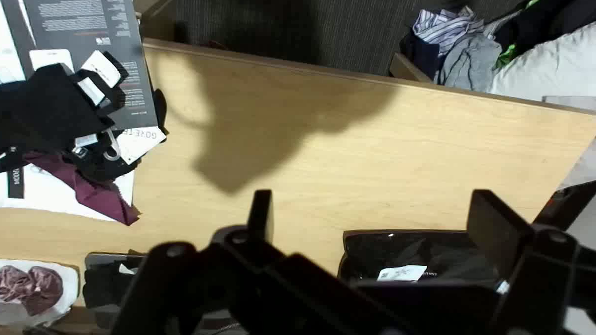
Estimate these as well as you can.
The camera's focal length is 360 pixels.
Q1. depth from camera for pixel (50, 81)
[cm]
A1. Close to 39.0 cm.

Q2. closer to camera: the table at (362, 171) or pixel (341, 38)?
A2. The table at (362, 171).

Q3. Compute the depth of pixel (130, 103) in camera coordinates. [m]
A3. Roughly 0.436 m from the viewpoint.

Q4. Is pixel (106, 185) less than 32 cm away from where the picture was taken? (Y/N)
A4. N.

